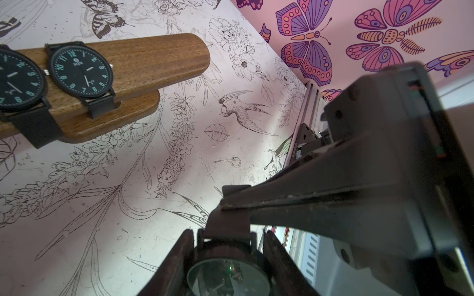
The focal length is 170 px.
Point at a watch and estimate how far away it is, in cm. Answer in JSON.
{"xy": [79, 70], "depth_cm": 13.7}
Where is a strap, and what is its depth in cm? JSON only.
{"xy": [35, 122], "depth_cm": 12.2}
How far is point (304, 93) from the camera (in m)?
0.525
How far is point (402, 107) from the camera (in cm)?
7.2
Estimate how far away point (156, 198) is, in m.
0.215
